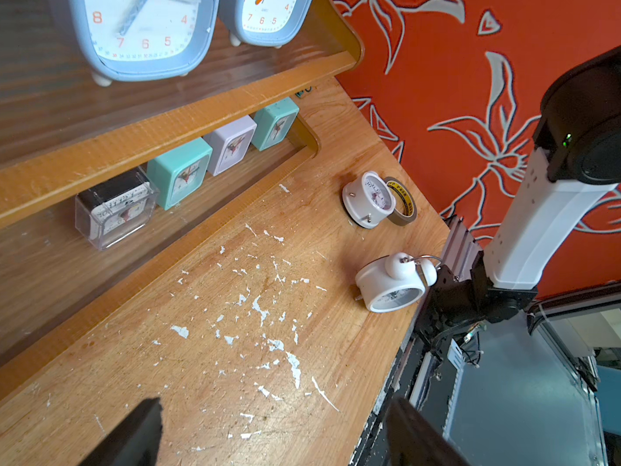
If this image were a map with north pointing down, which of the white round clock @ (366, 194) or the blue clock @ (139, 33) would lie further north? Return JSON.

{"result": "the white round clock"}

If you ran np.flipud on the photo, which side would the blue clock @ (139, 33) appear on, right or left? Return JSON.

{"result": "left"}

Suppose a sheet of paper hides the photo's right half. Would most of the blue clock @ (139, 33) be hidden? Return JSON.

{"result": "no"}

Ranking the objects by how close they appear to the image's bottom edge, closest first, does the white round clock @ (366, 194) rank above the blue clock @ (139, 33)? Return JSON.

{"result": "yes"}

